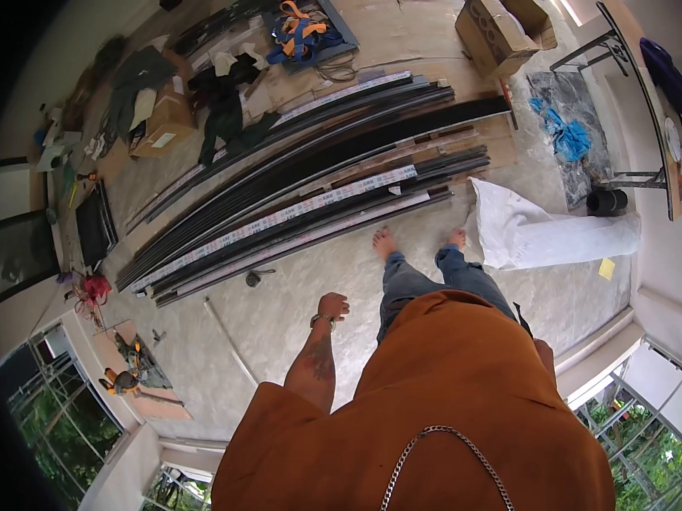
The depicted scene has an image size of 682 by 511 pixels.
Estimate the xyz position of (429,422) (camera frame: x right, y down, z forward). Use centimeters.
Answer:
(6.8, 14.0, 17.5)

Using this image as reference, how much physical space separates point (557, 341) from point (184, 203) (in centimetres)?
285.0

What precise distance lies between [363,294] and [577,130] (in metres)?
1.78

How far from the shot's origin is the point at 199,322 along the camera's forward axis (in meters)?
1.59

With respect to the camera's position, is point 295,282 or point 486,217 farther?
point 295,282

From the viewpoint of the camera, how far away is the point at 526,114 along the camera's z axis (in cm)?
109.0

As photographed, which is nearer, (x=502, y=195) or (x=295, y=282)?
(x=502, y=195)

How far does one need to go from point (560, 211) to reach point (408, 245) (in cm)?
101.2

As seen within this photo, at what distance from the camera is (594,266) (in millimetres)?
1239

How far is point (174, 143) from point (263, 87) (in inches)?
26.88

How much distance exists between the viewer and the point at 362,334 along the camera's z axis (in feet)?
4.89

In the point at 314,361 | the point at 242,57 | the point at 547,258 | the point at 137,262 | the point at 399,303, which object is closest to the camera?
the point at 314,361

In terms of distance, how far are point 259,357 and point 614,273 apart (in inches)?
111.83

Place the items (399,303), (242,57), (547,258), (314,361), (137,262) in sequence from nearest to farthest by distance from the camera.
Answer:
(314,361), (399,303), (547,258), (242,57), (137,262)

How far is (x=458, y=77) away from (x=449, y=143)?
424 millimetres

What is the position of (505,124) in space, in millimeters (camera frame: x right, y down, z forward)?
(902, -757, 1123)

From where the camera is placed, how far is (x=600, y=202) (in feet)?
3.27

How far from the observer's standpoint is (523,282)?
54.36 inches

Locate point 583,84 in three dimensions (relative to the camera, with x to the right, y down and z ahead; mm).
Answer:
(1665, -1260, 923)

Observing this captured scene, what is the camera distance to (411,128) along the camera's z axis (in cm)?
120.3

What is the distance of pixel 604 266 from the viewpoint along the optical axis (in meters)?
1.22

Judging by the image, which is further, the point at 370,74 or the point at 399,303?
the point at 370,74

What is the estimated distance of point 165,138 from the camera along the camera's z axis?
115.7cm
